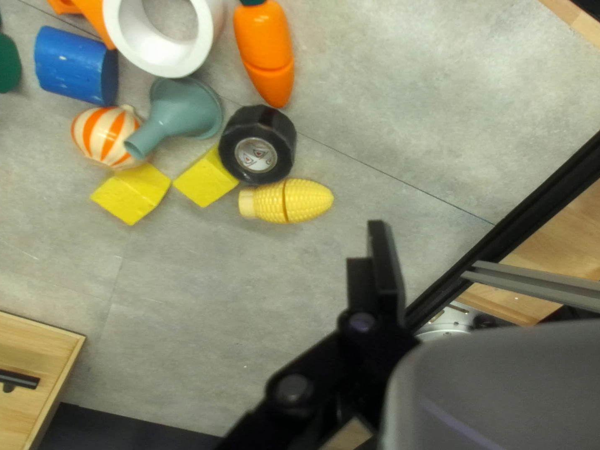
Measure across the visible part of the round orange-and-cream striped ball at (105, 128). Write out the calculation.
Actual size ≈ 4.2 cm
Edge pixels: (103, 107), (109, 167)
Apparent size = sqrt((109 - 103)^2 + (167 - 107)^2) = 60 px
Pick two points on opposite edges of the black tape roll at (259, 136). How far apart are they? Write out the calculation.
Actual size ≈ 5.3 cm
Edge pixels: (222, 133), (294, 156)
Apparent size = sqrt((294 - 222)^2 + (156 - 133)^2) = 76 px
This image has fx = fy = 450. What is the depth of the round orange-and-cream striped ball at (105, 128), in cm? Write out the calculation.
Distance = focal length * actual size / apparent size = 450 * 4.2 / 60 = 31.5 cm
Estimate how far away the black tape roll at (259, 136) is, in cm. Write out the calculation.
Distance = focal length * actual size / apparent size = 450 * 5.3 / 76 = 31.4 cm
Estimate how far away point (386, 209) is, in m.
0.407
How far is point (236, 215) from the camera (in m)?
0.416
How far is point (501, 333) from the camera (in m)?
0.081
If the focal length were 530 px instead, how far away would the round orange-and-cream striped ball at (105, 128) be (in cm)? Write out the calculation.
Distance = focal length * actual size / apparent size = 530 * 4.2 / 60 = 37.1 cm
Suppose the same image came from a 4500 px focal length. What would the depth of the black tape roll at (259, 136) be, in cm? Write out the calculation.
Distance = focal length * actual size / apparent size = 4500 * 5.3 / 76 = 313.8 cm
